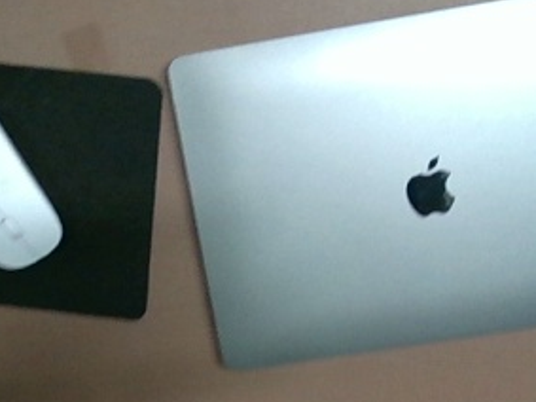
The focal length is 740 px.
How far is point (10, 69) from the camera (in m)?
0.465
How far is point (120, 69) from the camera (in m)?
0.465
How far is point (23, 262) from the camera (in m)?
0.485
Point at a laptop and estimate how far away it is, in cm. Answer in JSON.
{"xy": [425, 179], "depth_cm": 47.2}
